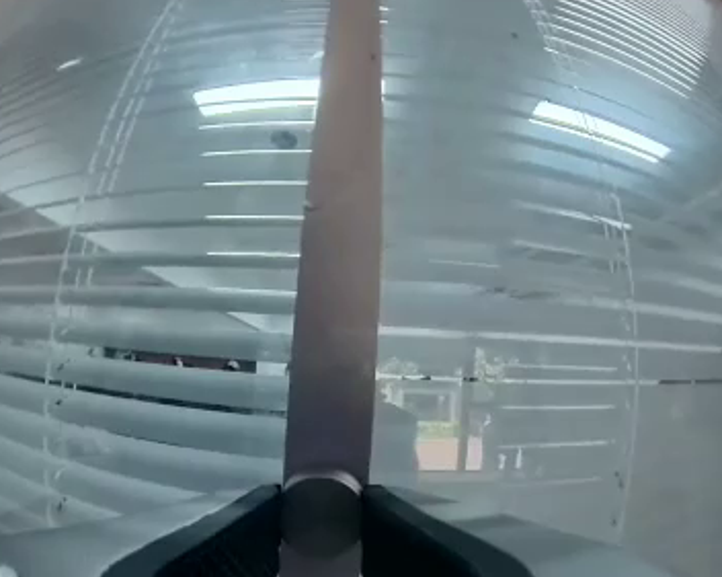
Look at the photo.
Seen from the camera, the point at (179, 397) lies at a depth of 13.9 cm.
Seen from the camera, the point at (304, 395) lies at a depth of 10.1 cm.
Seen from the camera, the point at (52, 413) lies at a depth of 12.8 cm.
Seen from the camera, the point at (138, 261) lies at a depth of 15.5 cm.
